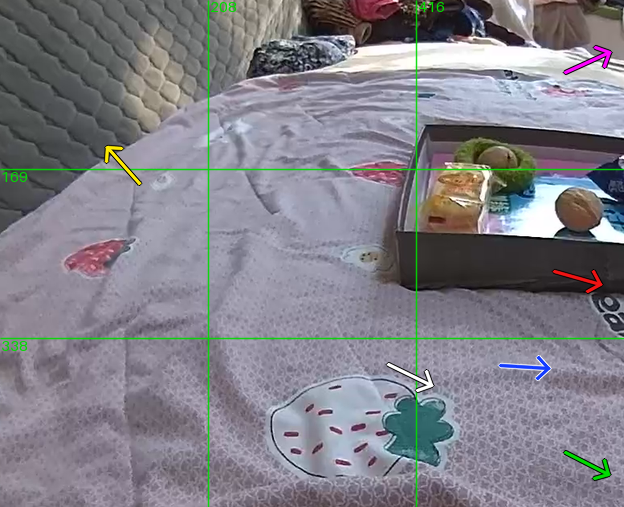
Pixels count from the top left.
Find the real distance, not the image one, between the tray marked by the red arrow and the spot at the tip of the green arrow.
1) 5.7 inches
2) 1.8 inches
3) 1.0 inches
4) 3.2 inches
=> 1
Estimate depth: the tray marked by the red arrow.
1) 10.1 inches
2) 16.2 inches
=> 1
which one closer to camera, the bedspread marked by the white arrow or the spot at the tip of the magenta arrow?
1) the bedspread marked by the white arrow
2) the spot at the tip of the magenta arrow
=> 1
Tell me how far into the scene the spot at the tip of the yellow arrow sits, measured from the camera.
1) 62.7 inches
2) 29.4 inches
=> 2
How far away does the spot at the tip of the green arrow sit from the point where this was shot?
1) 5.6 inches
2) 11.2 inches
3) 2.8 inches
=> 1
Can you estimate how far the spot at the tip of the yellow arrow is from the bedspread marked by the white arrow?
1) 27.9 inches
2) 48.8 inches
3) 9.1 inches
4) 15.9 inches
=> 1
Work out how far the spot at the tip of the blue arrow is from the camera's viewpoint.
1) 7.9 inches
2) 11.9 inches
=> 1
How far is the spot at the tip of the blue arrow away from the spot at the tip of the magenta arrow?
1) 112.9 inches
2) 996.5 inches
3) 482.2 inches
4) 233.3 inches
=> 1
